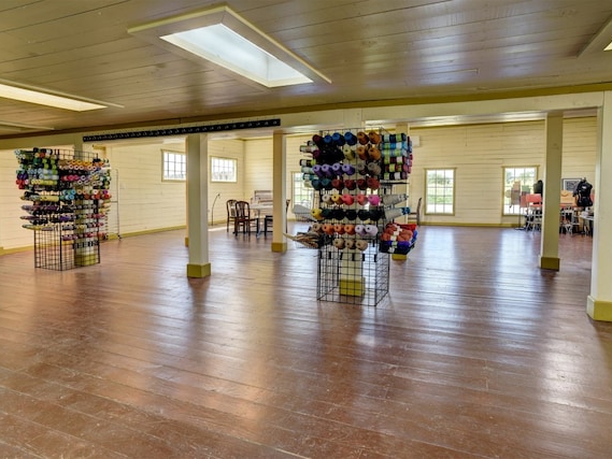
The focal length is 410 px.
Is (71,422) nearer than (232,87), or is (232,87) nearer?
(71,422)

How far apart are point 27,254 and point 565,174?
43.3 feet

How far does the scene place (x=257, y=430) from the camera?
202 cm

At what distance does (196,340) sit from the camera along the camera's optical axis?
323cm

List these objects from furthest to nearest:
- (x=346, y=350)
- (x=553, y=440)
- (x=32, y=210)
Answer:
1. (x=32, y=210)
2. (x=346, y=350)
3. (x=553, y=440)

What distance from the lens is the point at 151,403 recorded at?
2.29 m

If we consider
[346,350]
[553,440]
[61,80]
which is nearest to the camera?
[553,440]

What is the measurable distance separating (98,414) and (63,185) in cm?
473

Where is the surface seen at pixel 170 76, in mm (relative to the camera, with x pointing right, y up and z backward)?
(-1154, 1304, -3520)

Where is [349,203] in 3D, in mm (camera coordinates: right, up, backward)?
(412, 247, -3882)

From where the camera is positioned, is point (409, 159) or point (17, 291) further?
point (17, 291)

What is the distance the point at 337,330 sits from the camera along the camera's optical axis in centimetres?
345

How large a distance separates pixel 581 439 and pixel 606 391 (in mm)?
632

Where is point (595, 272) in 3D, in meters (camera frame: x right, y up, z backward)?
(2.64, -0.39, -3.66)

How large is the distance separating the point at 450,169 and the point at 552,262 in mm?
7169

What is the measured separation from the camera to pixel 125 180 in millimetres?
10152

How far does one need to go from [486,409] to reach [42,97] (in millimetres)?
5245

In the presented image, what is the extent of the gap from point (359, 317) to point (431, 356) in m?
1.00

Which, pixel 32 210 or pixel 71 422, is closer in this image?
pixel 71 422

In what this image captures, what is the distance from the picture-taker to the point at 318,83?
11.9 feet

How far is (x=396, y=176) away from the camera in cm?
390

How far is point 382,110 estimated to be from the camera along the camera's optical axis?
14.0 feet

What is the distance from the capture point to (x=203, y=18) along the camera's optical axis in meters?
2.29
